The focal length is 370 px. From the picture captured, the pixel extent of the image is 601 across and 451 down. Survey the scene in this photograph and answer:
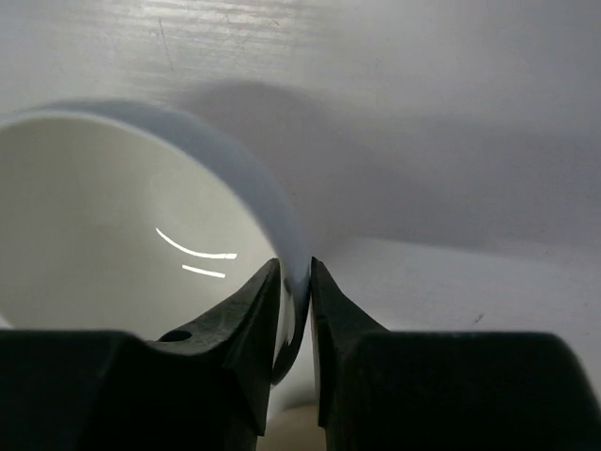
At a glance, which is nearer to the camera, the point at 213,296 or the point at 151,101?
the point at 151,101

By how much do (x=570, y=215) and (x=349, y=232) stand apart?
0.285 ft

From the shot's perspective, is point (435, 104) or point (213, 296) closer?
point (435, 104)

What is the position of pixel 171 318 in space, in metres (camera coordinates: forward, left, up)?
(0.174, 0.065, -0.045)

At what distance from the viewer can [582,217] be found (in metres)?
0.142

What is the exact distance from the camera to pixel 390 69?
0.130 metres

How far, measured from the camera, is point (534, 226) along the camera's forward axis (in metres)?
0.148

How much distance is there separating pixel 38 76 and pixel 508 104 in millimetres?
188

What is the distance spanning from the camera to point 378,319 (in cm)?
18.6

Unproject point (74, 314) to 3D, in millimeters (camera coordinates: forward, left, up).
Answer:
(157, 100, -39)

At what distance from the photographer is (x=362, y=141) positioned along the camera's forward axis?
0.144m

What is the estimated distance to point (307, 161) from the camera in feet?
0.498

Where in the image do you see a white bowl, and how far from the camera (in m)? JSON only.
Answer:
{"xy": [122, 216], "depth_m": 0.165}

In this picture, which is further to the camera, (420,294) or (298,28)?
(420,294)

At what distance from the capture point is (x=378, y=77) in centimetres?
13.2

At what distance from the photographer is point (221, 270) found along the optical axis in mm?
177

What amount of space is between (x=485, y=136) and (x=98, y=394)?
140 mm

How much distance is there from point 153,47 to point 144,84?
0.015m
